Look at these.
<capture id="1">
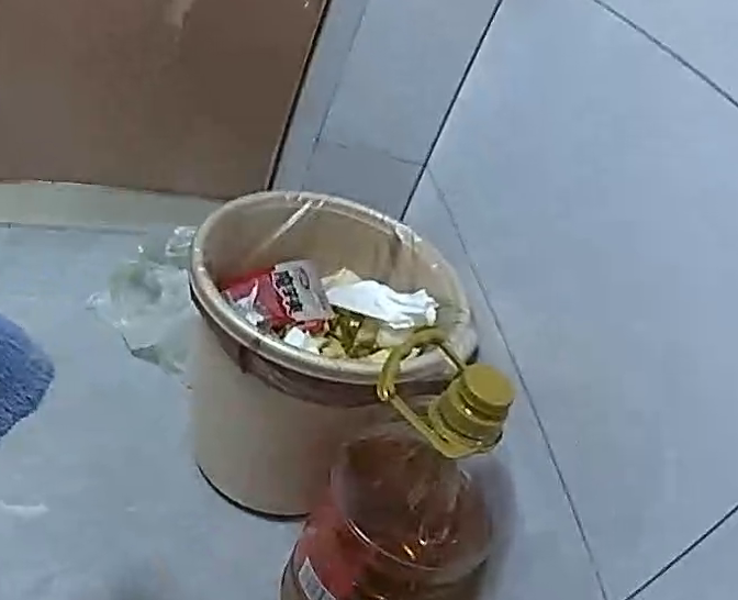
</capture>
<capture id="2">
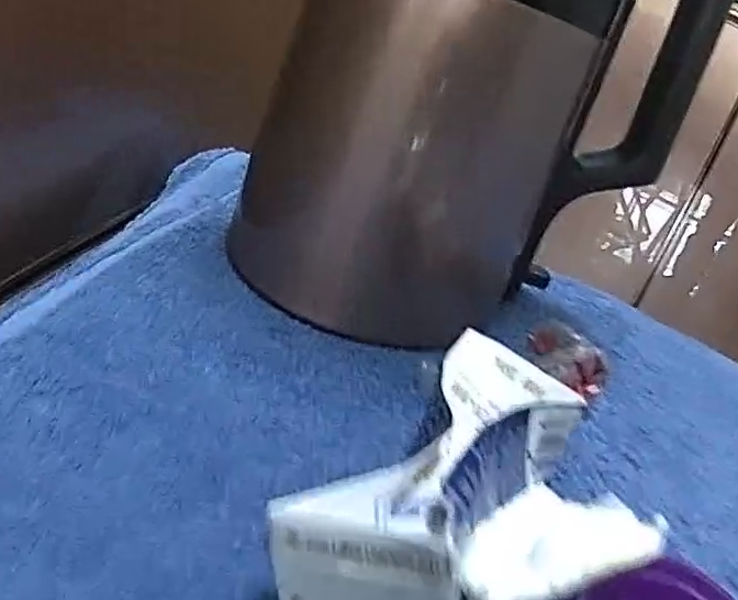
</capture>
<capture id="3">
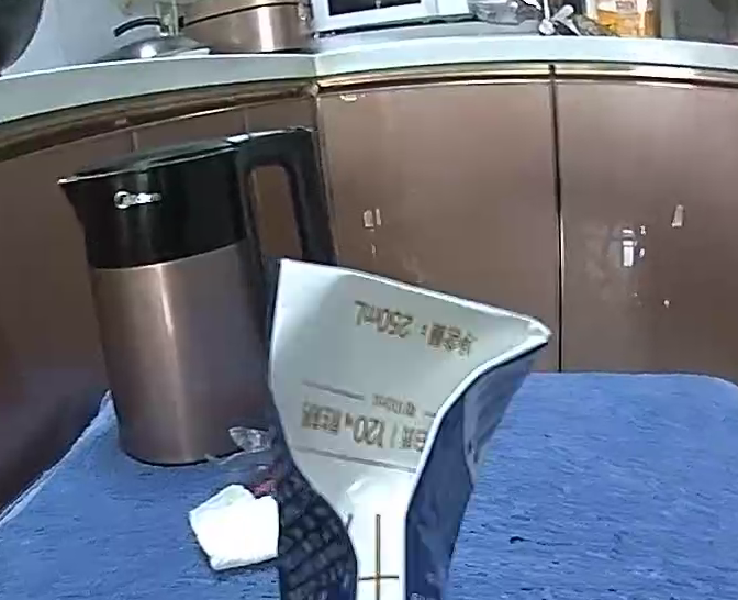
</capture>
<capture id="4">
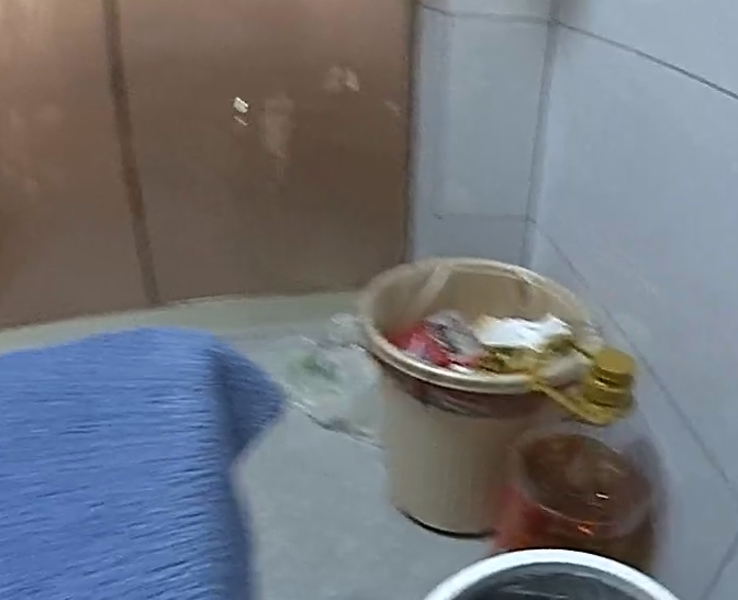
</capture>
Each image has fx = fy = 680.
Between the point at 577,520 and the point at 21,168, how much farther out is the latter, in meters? 0.413 metres
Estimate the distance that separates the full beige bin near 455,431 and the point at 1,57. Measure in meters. 0.880 metres
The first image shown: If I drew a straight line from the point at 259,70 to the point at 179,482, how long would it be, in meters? 0.566 metres
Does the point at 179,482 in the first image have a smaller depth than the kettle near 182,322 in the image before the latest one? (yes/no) No
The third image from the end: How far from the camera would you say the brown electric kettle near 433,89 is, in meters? 0.264 metres
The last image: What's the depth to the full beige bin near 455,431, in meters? 0.719 metres
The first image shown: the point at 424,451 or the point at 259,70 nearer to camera The point at 424,451
